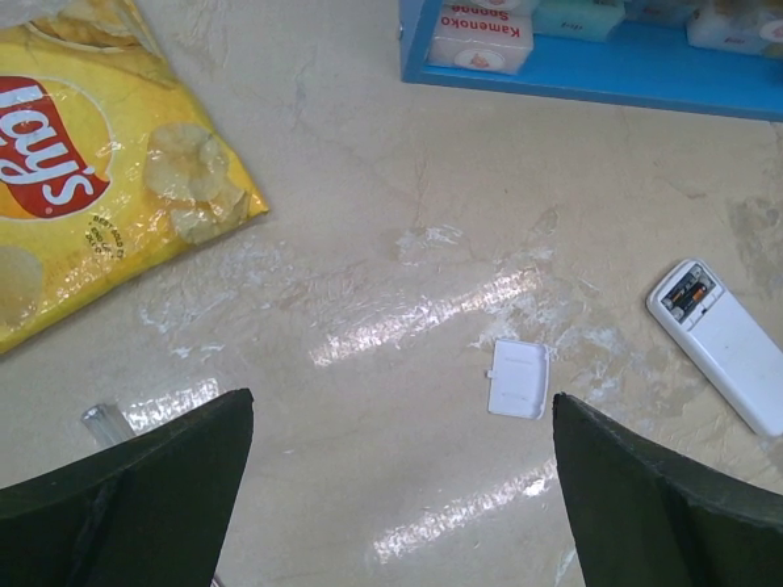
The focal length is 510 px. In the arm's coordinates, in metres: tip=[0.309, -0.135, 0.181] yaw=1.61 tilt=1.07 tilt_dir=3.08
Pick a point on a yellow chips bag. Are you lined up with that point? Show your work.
Yellow chips bag: at (121, 177)
Spot straight below the gripper: (361, 419)
Gap right in the picture ~ -0.138 m
Gap up in the picture ~ 0.129 m
Picture right, in the arm's axes = (cos(yaw), sin(yaw)) = (cos(1.61), sin(1.61)) = (-0.039, 0.999)
Picture up, in the arm's axes = (-sin(yaw), cos(yaw)) = (-0.999, -0.039)
Move = gap right * picture right + gap up * picture up = -0.138 * (-0.039, 0.999) + 0.129 * (-0.999, -0.039) = (-0.123, -0.143) m
Target = tip + move = (0.309, -0.135) + (-0.123, -0.143) = (0.186, -0.278) m
Distance to move = sqrt((-0.123)**2 + (-0.143)**2) = 0.189 m
Lined up (within 0.02 m)? 0.189 >= 0.02, so no
